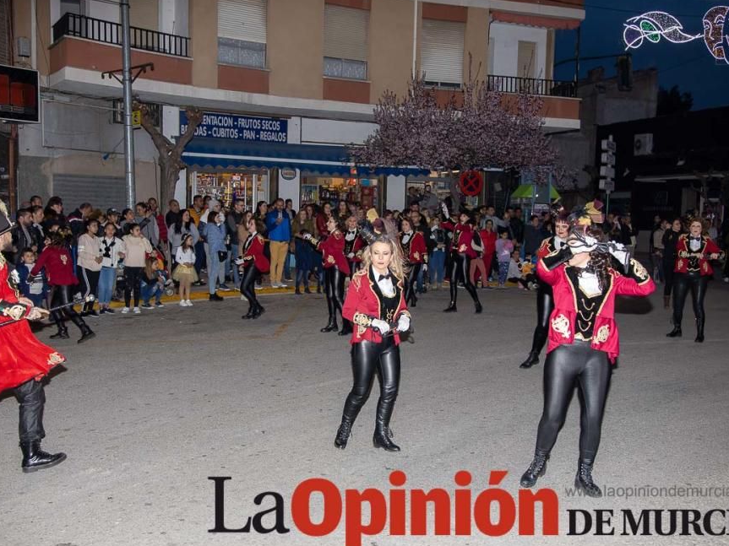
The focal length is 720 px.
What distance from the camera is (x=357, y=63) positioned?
23.5 m

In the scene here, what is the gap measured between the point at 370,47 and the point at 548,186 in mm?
7936

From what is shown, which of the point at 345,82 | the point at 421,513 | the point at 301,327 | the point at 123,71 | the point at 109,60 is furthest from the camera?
the point at 345,82

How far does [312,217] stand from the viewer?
18014 millimetres

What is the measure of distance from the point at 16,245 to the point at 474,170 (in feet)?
51.8

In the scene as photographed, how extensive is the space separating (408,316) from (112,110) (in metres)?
17.3

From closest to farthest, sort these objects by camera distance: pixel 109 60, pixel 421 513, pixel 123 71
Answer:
pixel 421 513
pixel 123 71
pixel 109 60

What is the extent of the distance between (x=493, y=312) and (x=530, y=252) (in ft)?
23.1

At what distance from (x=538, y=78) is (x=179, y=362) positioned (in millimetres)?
21684

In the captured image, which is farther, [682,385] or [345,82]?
[345,82]

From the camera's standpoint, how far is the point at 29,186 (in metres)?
19.2

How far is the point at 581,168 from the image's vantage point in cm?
3782

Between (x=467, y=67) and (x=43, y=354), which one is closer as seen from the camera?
(x=43, y=354)

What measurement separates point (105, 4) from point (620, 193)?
26729 millimetres

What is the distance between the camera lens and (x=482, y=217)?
20.2 metres

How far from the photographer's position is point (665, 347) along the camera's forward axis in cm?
1067

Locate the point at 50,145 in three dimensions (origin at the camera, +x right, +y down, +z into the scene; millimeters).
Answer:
(-8481, -3443, 19318)

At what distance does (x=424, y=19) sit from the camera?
24.4 metres

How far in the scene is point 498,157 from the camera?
23.5 m

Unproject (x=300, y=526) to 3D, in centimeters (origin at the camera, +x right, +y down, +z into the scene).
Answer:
(-40, 159, 453)

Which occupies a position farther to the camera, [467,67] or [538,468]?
[467,67]

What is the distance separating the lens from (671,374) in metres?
8.89

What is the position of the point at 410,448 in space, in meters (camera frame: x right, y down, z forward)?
(0.37, 1.45, 5.98)
